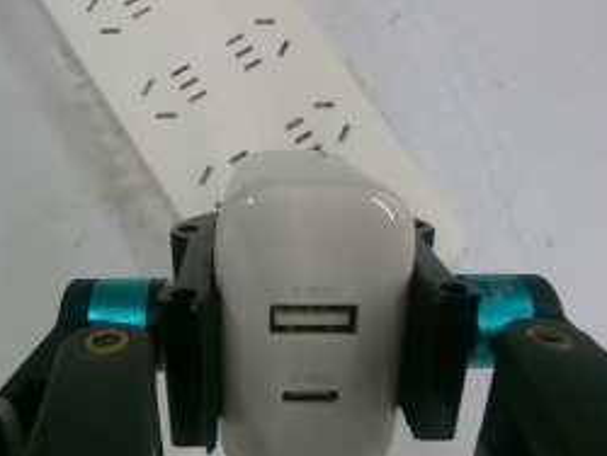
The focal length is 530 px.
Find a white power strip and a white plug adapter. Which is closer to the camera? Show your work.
White power strip: at (224, 81), depth ≈ 20.4 cm
White plug adapter: at (314, 226), depth ≈ 8.8 cm
Depths: 8.8 < 20.4
Closer to the camera: white plug adapter
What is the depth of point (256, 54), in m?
0.206
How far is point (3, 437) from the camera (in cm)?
6.8
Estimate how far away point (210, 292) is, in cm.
8.9
